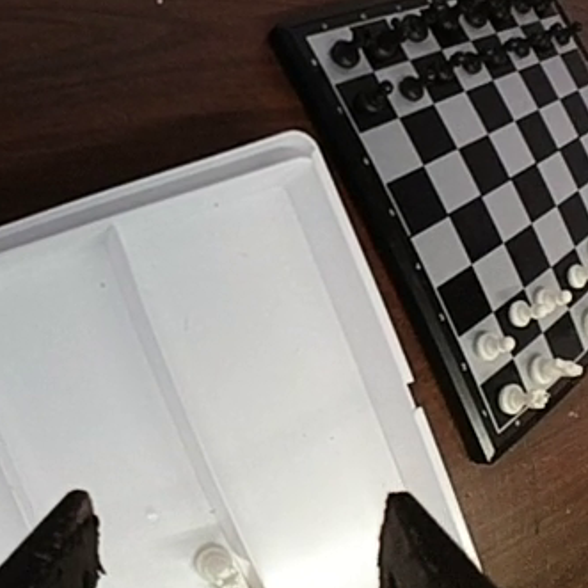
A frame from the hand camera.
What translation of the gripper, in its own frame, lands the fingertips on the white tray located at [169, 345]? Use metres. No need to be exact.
left: 0.03, then down: 0.08, then forward: 0.16
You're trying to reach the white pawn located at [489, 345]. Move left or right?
right
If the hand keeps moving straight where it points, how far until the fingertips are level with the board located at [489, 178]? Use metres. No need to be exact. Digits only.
0.27
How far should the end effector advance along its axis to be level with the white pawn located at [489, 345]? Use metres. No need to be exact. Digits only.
0.19
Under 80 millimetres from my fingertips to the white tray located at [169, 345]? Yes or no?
No
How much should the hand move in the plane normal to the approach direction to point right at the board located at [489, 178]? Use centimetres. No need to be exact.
right: 16, then down: 4
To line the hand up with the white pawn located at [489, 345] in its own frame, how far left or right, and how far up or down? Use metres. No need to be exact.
right: 0.14, then down: 0.11
